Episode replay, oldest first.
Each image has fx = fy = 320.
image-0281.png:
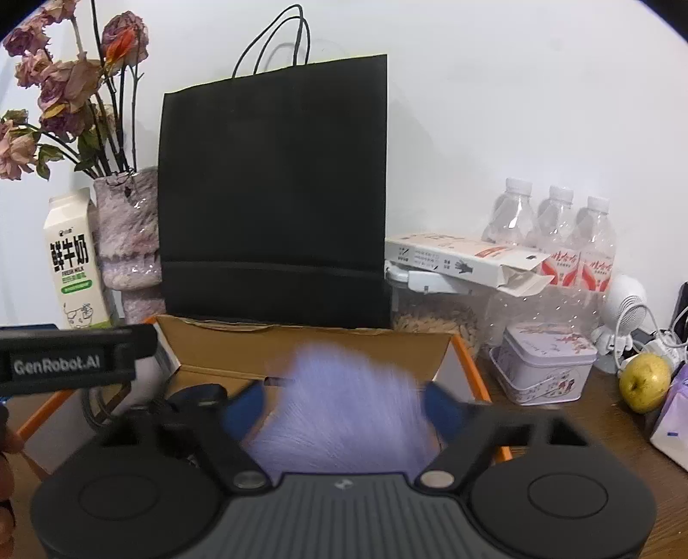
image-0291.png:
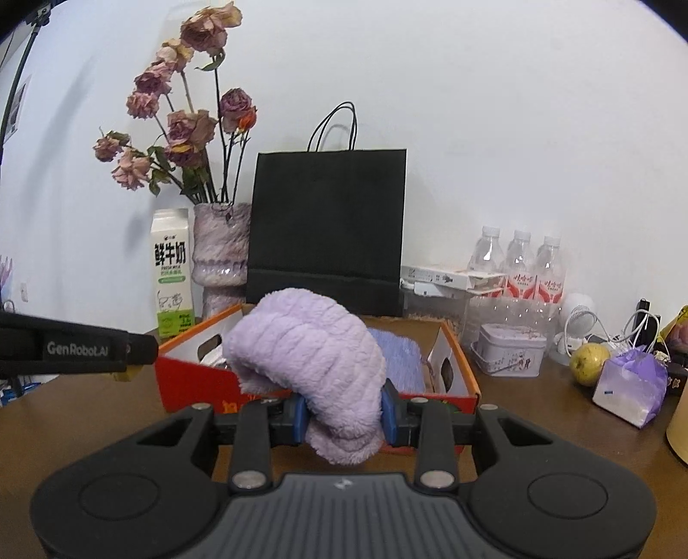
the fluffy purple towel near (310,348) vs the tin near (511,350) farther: the tin
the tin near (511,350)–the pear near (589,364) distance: 132 millimetres
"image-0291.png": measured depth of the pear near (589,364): 371 millimetres
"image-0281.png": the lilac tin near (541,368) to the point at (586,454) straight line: 260 millimetres
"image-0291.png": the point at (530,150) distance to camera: 470 millimetres
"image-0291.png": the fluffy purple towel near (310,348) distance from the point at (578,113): 702 millimetres
